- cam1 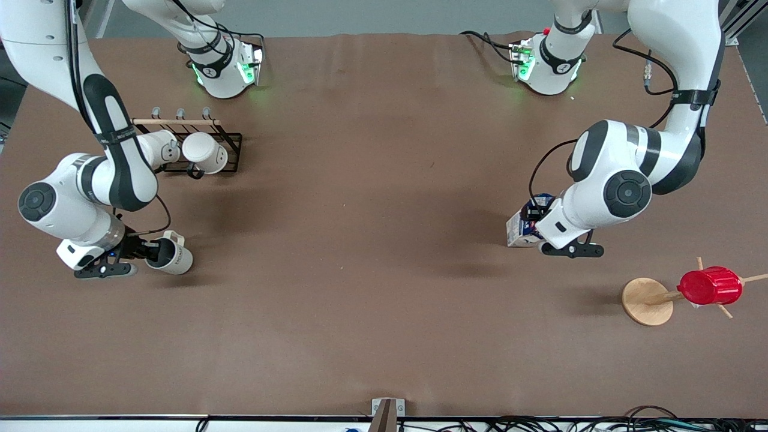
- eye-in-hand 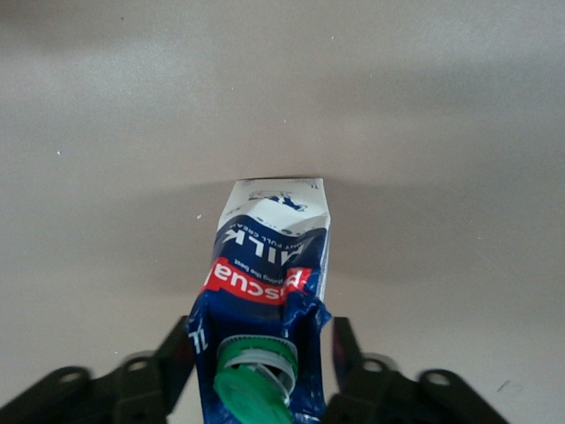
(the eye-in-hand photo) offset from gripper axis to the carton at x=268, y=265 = 0.003 m to the right, then 0.039 m up
